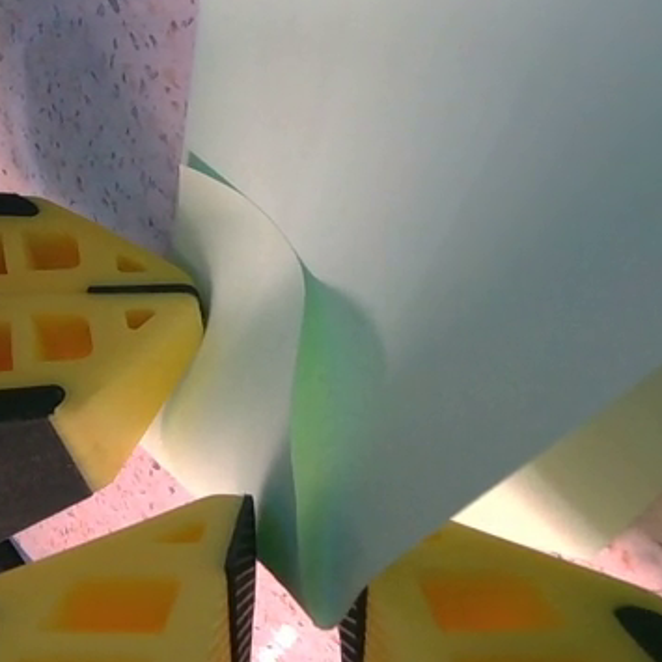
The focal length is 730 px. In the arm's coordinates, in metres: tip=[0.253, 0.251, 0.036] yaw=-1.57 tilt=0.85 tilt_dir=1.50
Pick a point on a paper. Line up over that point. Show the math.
Paper: at (536, 79)
Spot straight below the gripper: (295, 530)
Offset right in the picture: about 0.010 m
Offset up in the picture: about 0.054 m
Picture right, in the arm's axes = (cos(yaw), sin(yaw)) = (cos(-1.57), sin(-1.57)) = (0.001, -1.000)
Picture up, in the arm's axes = (-sin(yaw), cos(yaw)) = (1.000, 0.001)
Move = offset right * picture right + offset up * picture up = 0.010 * (0.001, -1.000) + 0.054 * (1.000, 0.001) = (0.054, -0.010) m
New position = tip + move = (0.253, 0.251) + (0.054, -0.010) = (0.307, 0.241) m
Distance to move = sqrt(0.054^2 + (-0.010)^2) = 0.055 m
Lined up already (within 0.02 m)? 0.055 >= 0.02, so no
